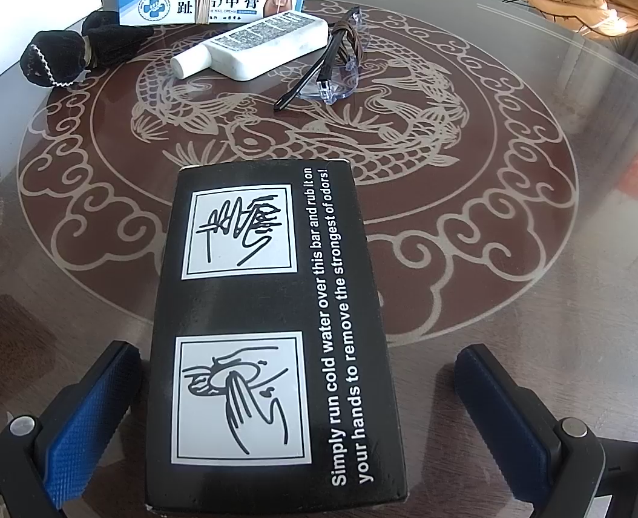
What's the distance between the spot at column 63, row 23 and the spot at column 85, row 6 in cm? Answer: 3.6 cm
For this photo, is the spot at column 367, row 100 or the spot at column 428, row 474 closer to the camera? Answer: The spot at column 428, row 474
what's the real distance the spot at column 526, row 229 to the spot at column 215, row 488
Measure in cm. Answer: 15.7 cm
